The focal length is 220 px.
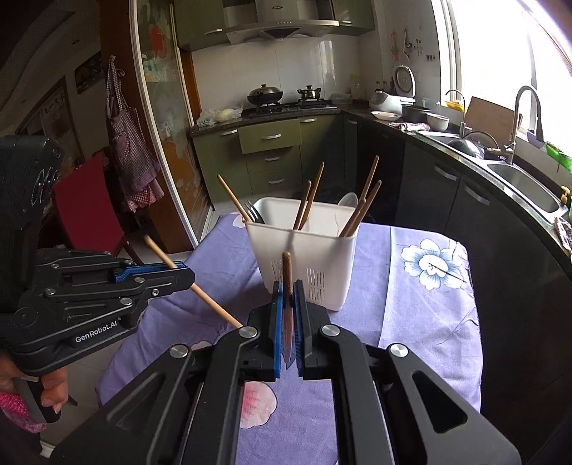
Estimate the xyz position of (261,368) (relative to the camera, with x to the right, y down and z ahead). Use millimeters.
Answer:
(-8, 46, 66)

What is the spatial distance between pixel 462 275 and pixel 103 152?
2964mm

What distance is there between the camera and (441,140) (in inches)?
31.50

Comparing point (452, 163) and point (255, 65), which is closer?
point (452, 163)

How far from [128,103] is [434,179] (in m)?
1.669

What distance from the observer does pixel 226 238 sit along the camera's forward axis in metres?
0.519

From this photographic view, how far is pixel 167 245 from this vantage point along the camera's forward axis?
1.586 m

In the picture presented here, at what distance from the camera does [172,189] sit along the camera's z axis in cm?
122.4

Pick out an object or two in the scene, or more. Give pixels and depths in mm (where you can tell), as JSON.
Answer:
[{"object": "dark brown chopstick", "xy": [287, 268]}, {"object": "white utensil holder", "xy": [304, 258], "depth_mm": 274}, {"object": "red chair", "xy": [89, 215]}]

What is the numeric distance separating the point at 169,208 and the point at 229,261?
113.7 centimetres

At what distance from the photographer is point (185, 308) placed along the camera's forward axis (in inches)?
14.46

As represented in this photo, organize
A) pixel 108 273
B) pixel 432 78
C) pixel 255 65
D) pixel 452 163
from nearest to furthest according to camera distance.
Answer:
pixel 108 273 < pixel 452 163 < pixel 432 78 < pixel 255 65

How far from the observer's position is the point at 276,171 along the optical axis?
1.869 metres

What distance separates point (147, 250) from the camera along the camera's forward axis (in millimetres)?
1718

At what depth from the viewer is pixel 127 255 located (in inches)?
66.13

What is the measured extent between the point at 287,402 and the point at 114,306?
0.820 feet

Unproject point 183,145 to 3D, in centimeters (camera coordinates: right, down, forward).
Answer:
(-77.4, -69.7, 146.3)

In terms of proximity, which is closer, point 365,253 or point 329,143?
point 365,253
